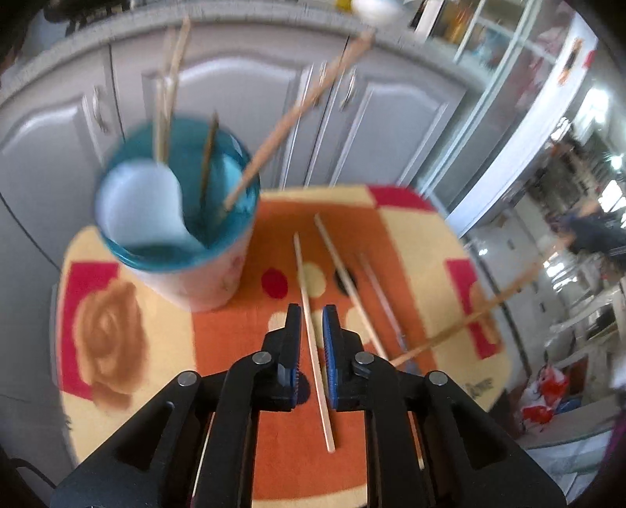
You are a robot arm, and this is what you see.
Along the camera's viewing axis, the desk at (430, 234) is 13.9 in out.
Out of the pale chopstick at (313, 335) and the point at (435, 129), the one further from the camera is the point at (435, 129).
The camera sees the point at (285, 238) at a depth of 11.3 in.
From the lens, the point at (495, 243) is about 51.8 in away.
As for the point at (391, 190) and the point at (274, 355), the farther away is the point at (391, 190).
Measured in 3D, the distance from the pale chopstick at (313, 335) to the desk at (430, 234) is 10.0 in.
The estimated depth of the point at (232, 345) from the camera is 8.3 in.
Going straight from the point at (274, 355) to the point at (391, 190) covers 14.8 in.
